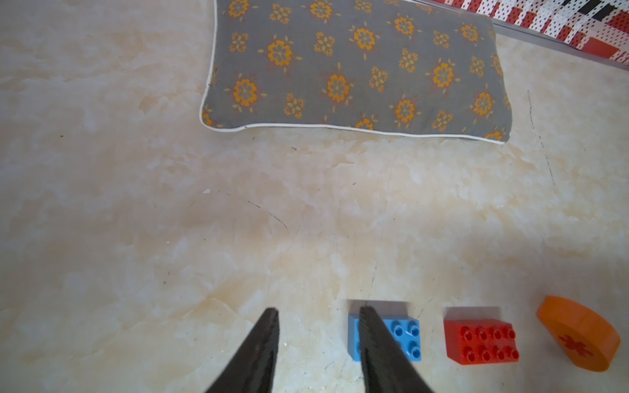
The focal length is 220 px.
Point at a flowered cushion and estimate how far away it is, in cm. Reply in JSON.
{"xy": [376, 66], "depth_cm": 22.6}
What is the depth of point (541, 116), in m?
0.334
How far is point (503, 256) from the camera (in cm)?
26.3
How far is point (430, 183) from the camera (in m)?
0.270
